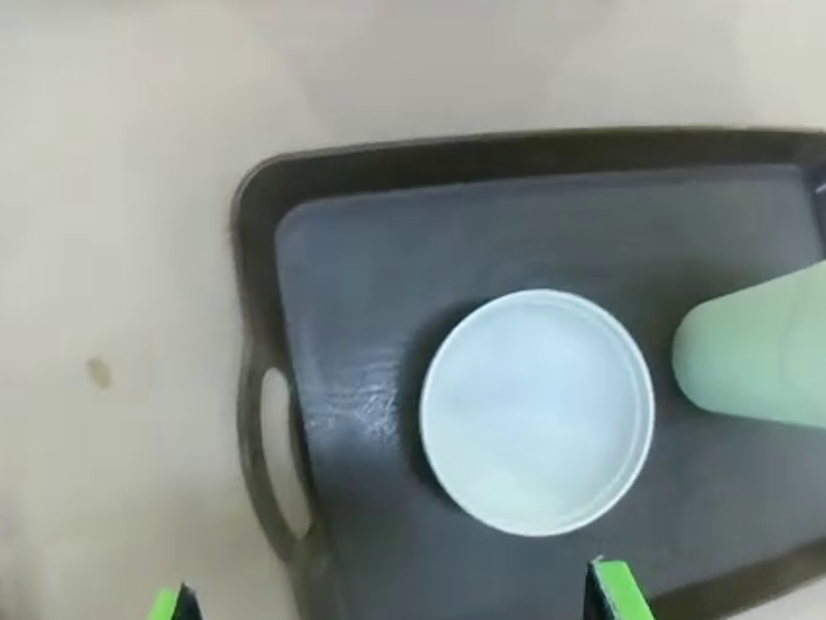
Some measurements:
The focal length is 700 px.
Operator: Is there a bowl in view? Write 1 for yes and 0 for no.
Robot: 1
